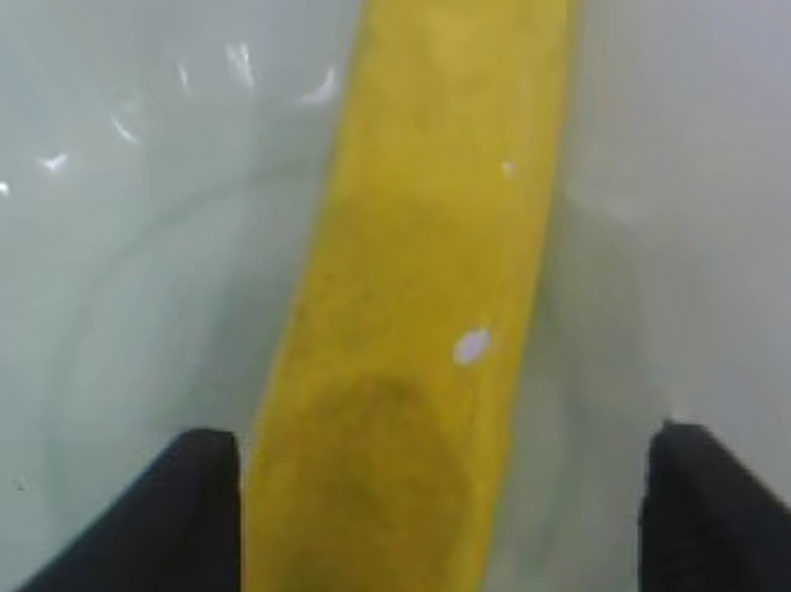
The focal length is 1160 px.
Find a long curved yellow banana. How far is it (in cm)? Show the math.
Pixel: (430, 222)
Endpoints: (313, 233), (538, 275)
Apparent span = sqrt((538 - 313)**2 + (275 - 233)**2) = 229 px
Actual span ~ 3.5 cm
Depth = focal length * actual span / apparent span = 1160 * 3.5 / 229 = 17.7 cm
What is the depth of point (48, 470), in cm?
19.3
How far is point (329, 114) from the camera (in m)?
0.215
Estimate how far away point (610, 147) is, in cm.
20.5
